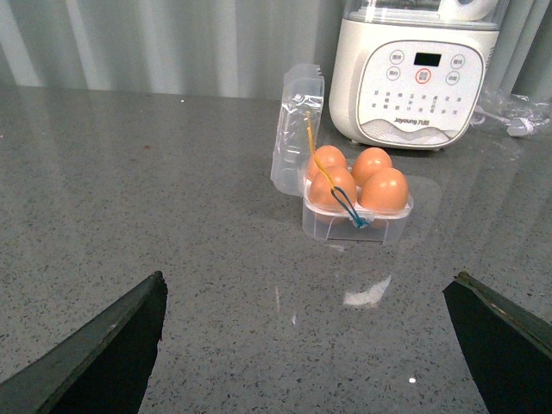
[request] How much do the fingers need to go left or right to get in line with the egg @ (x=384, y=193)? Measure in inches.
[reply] 3.3 inches right.
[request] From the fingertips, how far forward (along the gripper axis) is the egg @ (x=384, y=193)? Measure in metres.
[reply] 0.187 metres.
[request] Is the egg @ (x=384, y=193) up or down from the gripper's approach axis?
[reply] Down.
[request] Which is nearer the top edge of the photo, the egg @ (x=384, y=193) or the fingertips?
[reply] The egg @ (x=384, y=193).
